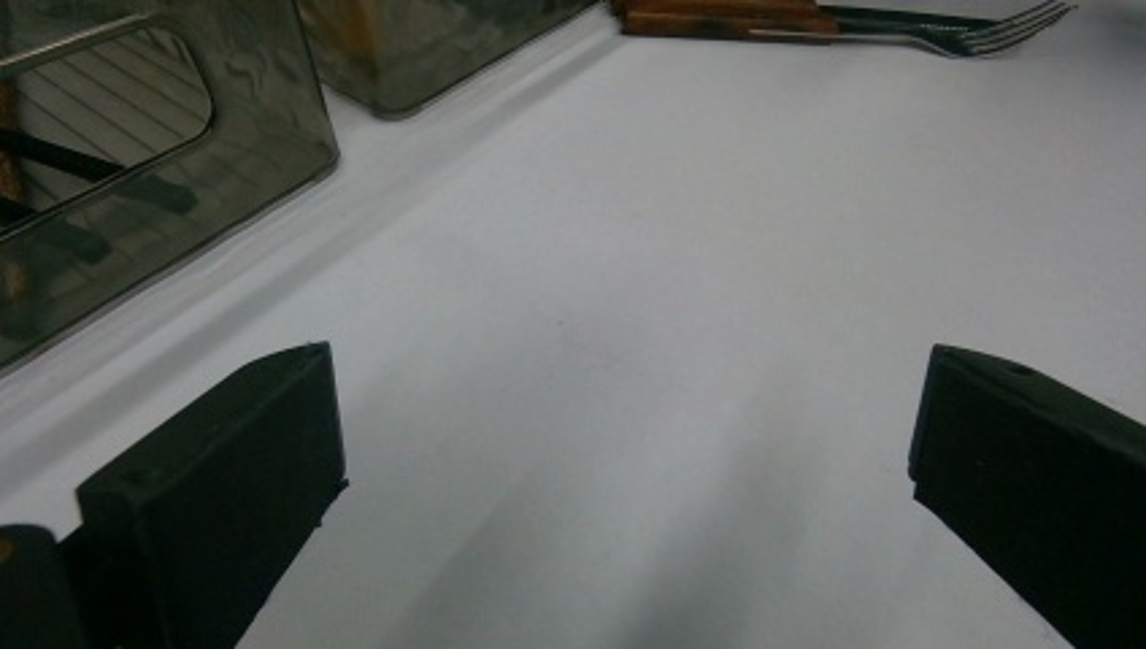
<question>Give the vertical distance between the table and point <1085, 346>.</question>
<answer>0.0 in</answer>
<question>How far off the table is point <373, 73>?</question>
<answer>0.7 in</answer>
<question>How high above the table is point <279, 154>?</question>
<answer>0.6 in</answer>
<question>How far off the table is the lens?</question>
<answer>5.2 in</answer>
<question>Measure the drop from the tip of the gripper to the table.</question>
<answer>1.5 in</answer>
